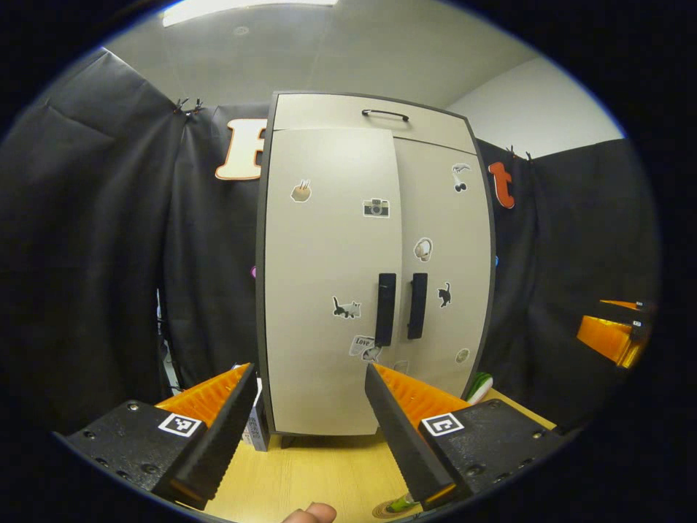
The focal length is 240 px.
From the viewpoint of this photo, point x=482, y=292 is 467 mm away.
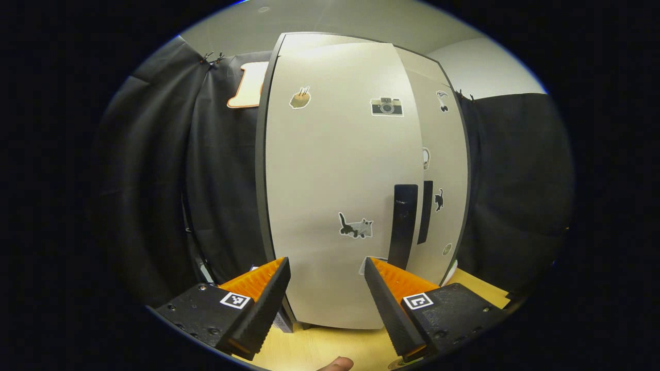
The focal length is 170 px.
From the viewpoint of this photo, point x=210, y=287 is 63 mm away.
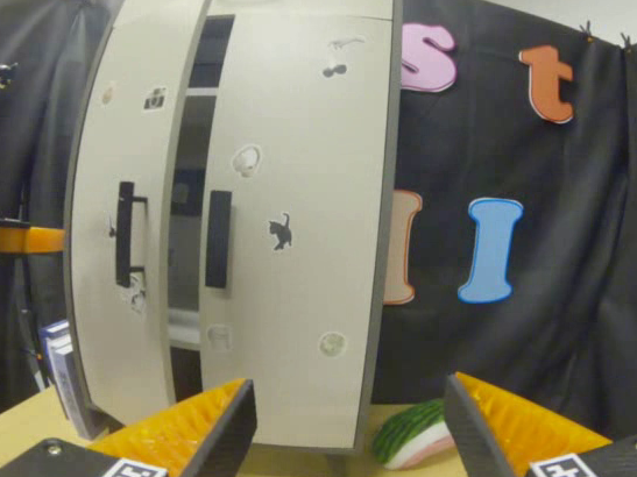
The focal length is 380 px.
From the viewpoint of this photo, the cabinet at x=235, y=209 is 491 mm away.
